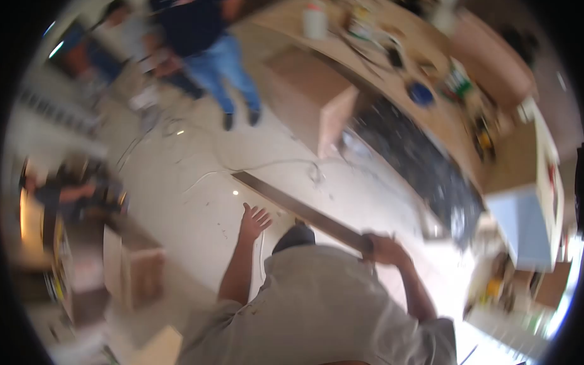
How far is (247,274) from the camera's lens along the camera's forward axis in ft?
1.600

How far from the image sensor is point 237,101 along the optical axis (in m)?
1.573

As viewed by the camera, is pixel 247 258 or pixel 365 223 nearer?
pixel 247 258

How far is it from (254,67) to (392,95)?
0.913 meters

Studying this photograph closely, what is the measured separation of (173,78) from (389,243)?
2061mm

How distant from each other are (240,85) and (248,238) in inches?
51.63

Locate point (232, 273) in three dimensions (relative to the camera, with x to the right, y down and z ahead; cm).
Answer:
(-16.6, 24.7, 47.2)

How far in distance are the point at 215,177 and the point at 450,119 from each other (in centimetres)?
172.0

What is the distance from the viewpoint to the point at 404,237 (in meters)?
1.370

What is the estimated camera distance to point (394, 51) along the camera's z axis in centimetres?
80.9

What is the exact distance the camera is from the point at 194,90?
1564 mm

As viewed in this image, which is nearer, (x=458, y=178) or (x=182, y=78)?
(x=458, y=178)

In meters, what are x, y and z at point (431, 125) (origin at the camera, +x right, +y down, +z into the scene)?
(0.706, -0.300, 0.761)

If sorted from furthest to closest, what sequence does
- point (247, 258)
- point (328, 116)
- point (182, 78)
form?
point (182, 78), point (328, 116), point (247, 258)

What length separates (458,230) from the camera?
892 mm

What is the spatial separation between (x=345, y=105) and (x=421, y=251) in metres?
1.352

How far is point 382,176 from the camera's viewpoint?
1418 millimetres

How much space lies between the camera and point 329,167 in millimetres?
1533

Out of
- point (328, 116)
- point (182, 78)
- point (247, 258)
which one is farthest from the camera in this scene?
point (182, 78)

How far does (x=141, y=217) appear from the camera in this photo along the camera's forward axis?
1512 mm

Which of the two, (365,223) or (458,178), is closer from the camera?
(458,178)

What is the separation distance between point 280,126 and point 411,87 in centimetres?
111.3

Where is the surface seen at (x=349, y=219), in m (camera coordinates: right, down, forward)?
(0.449, 0.285, 1.453)
